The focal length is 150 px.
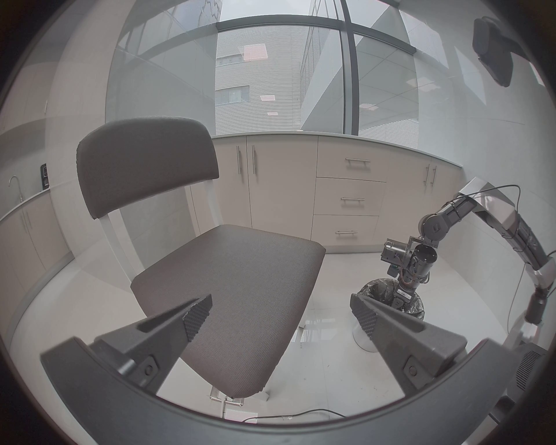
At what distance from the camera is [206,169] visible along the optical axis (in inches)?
16.78

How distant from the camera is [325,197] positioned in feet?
2.752

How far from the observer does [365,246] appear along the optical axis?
1.021 metres

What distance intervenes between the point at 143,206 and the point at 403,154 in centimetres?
140.1

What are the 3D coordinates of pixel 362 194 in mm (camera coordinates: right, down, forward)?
(508, -171, 818)

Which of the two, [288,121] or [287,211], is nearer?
[287,211]

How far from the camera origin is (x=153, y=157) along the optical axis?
0.273 m

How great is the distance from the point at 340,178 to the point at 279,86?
971 millimetres

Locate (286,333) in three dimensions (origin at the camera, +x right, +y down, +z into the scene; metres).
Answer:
(0.013, 0.163, 0.190)

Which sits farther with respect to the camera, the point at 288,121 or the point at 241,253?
the point at 288,121

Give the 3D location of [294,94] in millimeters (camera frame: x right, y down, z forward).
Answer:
(138, -1075, 1008)

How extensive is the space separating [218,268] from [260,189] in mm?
604

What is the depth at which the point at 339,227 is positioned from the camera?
0.918 m

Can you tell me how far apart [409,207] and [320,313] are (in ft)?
2.972

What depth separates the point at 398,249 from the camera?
287 mm

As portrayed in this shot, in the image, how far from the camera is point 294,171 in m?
0.783

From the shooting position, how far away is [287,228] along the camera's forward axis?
93.4 cm

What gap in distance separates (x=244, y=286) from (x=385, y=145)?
97.3cm

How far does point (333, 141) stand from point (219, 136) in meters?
0.607

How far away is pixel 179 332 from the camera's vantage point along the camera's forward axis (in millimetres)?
57

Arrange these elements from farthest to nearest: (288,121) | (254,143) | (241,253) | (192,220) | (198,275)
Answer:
(288,121) > (192,220) > (254,143) > (241,253) > (198,275)

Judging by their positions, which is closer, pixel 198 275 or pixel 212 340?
pixel 212 340

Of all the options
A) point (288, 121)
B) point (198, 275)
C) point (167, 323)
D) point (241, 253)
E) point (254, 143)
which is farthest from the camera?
point (288, 121)
